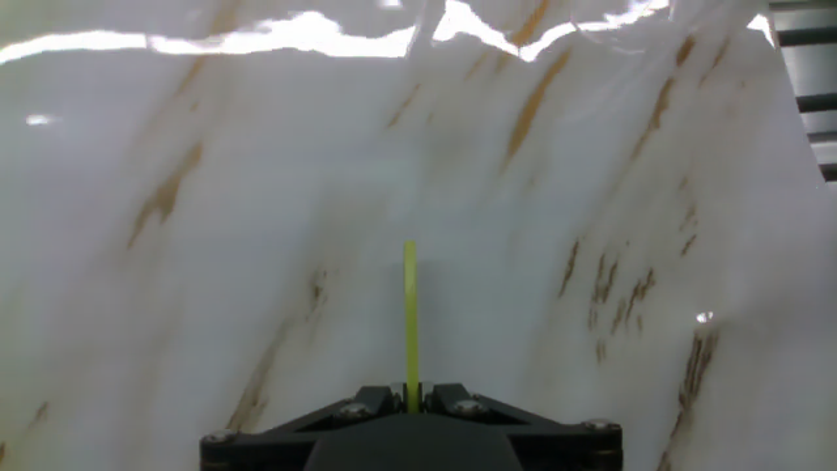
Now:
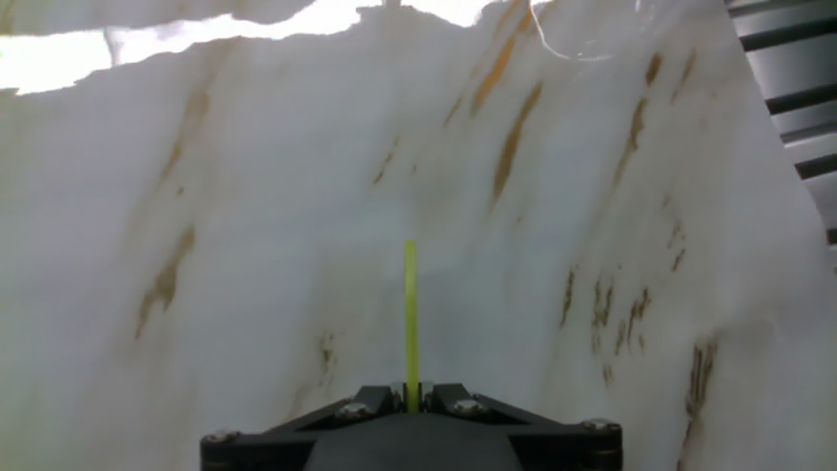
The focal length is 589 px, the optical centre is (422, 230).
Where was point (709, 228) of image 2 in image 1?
[724, 217]
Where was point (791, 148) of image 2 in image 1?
[819, 148]
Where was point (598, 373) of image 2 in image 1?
[591, 347]
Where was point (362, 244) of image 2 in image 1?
[368, 185]
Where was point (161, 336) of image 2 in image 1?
[153, 249]
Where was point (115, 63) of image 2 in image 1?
out of view
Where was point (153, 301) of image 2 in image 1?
[151, 212]
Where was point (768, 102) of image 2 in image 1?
[799, 99]
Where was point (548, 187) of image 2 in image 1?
[564, 154]
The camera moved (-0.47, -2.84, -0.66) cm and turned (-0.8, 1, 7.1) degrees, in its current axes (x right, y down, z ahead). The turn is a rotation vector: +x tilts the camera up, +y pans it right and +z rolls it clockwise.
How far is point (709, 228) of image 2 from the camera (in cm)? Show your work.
Same point in image 1: (724, 217)
Lens distortion: small
Corrected for the turn = (724, 217) rotated by (0.8, -1, -7.1) degrees = (707, 173)
Disparity in y = 173 - 228 = -55 px
Pixels from centre = 173 - 230 = -57 px
Depth = (focal length · move down - pixels from centre · move ahead) / disparity = (589 · (-2.84) - (-57) · (-0.66)) / (-55) = (-1672.76 - 37.62) / (-55) = -1710.38 / (-55) = 31.1 cm
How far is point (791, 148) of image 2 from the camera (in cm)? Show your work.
Same point in image 1: (819, 148)
Lens distortion: small
Corrected for the turn = (819, 148) rotated by (0.8, -1, -7.1) degrees = (792, 93)
Disparity in y = 93 - 148 = -55 px
Pixels from centre = 93 - 230 = -137 px
Depth = (focal length · move down - pixels from centre · move ahead) / disparity = (589 · (-2.84) - (-137) · (-0.66)) / (-55) = (-1672.76 - 90.42) / (-55) = -1763.18 / (-55) = 32.1 cm
